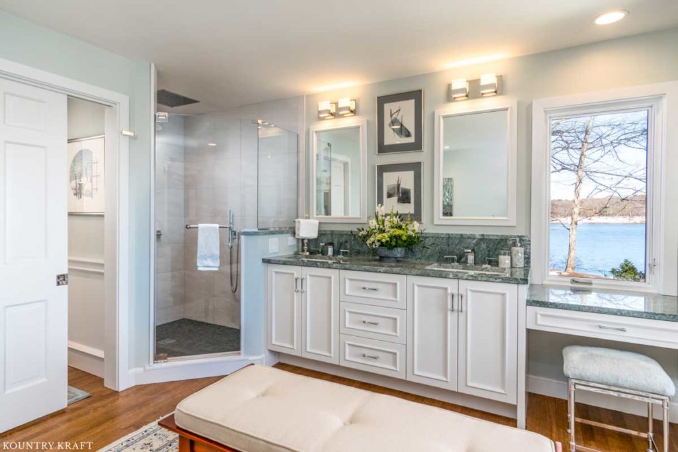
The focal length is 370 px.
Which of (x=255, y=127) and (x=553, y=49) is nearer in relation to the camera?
(x=553, y=49)

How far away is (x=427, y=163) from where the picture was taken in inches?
124

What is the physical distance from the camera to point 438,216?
3098 mm

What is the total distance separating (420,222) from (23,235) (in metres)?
2.85

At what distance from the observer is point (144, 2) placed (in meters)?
2.11

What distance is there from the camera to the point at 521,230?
2.82 metres

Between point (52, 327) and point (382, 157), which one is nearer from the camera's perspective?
point (52, 327)

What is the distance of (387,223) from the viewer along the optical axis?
309 centimetres

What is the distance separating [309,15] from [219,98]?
1979 mm

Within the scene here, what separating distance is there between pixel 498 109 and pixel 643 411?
7.63 feet

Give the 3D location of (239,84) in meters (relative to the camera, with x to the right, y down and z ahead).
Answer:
(-0.94, -1.34, 3.46)

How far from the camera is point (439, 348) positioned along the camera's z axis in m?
2.54

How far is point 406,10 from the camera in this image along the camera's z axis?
219cm

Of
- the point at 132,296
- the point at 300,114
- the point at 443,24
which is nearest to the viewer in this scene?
the point at 443,24

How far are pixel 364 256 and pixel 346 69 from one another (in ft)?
5.41

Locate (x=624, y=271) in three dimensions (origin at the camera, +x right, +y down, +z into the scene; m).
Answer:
(2.01, 0.32, 2.58)

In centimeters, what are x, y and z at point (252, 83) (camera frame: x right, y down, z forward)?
(-81, -134, 342)

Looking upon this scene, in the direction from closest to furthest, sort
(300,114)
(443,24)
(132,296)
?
(443,24) < (132,296) < (300,114)

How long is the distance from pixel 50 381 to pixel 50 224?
105 centimetres

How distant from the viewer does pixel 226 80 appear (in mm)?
3350

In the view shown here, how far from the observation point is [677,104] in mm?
2377

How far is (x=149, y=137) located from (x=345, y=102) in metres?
1.72

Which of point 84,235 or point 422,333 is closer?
point 422,333
